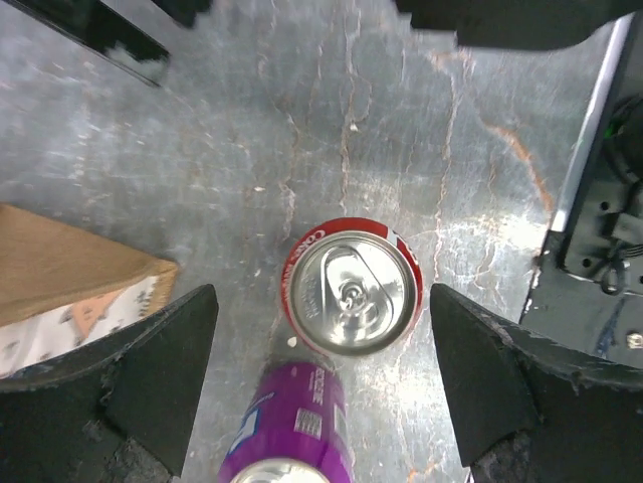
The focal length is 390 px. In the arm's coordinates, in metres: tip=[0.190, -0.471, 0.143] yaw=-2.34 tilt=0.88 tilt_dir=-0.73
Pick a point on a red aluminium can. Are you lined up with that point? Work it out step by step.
Red aluminium can: at (352, 277)
Going straight down, the gripper lands at: (323, 285)
Offset right in the image: about 0.012 m
Offset up in the image: about 0.003 m
Image right, in the arm's axes = (cos(yaw), sin(yaw)) = (cos(-2.34), sin(-2.34)) = (-0.696, -0.718)
Image up, in the arm's axes = (-sin(yaw), cos(yaw)) = (0.718, -0.696)
Move = offset right * image right + offset up * image up = 0.012 * (-0.696, -0.718) + 0.003 * (0.718, -0.696) = (-0.006, -0.011) m
New position = tip + move = (0.190, -0.471) + (-0.006, -0.011) = (0.184, -0.482) m
Length of the move = sqrt((-0.006)^2 + (-0.011)^2) = 0.013 m
Lined up (within 0.02 m)? 0.013 < 0.02, so yes
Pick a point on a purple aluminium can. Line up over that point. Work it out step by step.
Purple aluminium can: at (291, 440)
Going straight down, the gripper lands at: (323, 285)
Offset right in the image: about -0.016 m
Offset up in the image: about -0.071 m
Image right, in the arm's axes = (cos(yaw), sin(yaw)) = (cos(-2.34), sin(-2.34)) = (-0.696, -0.718)
Image up, in the arm's axes = (-sin(yaw), cos(yaw)) = (0.718, -0.696)
Move = offset right * image right + offset up * image up = -0.016 * (-0.696, -0.718) + (-0.071) * (0.718, -0.696) = (-0.040, 0.061) m
New position = tip + move = (0.190, -0.471) + (-0.040, 0.061) = (0.150, -0.410) m
Length of the move = sqrt((-0.040)^2 + 0.061^2) = 0.073 m
Lined up before the move (within 0.02 m)? 0.073 >= 0.02, so no
